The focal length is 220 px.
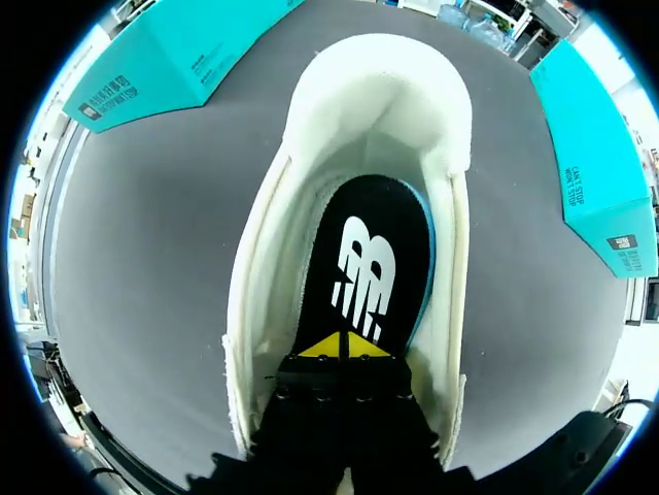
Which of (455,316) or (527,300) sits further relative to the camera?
(527,300)

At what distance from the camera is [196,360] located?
134mm

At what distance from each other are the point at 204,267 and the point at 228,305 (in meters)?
0.035

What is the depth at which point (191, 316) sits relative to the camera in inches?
5.36

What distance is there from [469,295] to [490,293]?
2.4 centimetres

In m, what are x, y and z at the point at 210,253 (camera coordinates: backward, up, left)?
(-0.140, 0.000, 0.102)

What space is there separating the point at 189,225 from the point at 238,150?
0.072 meters

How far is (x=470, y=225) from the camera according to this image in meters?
0.149

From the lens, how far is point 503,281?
0.148 metres

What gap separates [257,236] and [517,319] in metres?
0.214

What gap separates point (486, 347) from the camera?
0.144 meters

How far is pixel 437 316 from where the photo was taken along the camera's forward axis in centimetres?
6.8

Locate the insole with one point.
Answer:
[371, 248]

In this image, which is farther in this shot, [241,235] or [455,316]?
[241,235]

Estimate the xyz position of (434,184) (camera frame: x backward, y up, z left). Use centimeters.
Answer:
(-6.2, 2.2, -2.8)

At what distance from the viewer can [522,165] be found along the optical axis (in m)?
0.156

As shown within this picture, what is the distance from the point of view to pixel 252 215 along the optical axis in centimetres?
6.4
